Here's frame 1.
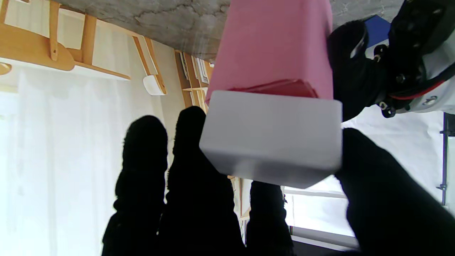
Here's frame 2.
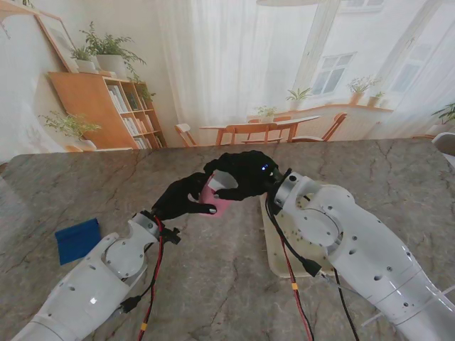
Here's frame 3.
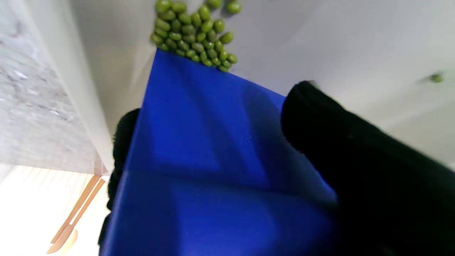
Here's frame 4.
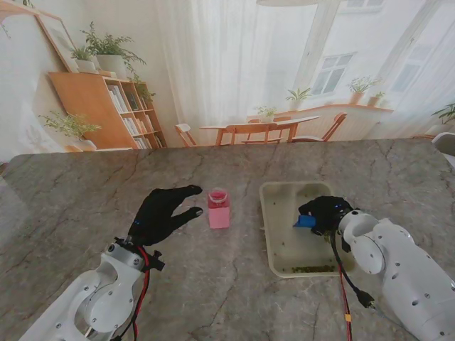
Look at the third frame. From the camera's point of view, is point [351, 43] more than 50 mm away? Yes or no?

yes

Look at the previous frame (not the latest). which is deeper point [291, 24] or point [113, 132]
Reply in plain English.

Point [113, 132], by depth.

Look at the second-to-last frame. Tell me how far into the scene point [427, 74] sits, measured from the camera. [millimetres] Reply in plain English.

That's 109 mm.

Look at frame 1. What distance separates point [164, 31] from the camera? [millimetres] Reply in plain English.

The depth is 421 mm.

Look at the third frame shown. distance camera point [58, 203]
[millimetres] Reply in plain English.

It's about 349 mm away.

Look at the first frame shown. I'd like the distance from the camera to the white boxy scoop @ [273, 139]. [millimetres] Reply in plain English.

Its depth is about 79 mm.

